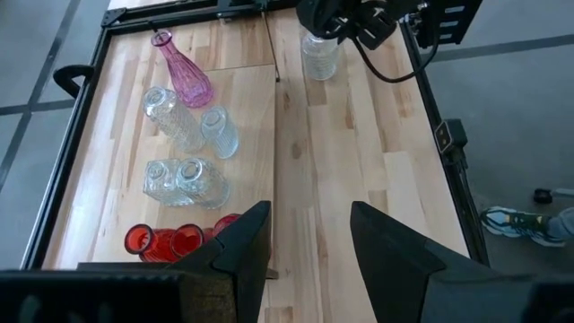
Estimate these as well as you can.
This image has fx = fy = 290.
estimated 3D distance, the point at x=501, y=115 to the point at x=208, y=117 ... 1.561 meters
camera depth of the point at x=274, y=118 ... 0.535 meters
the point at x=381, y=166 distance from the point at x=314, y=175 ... 0.120 meters
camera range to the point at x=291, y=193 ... 0.516 meters
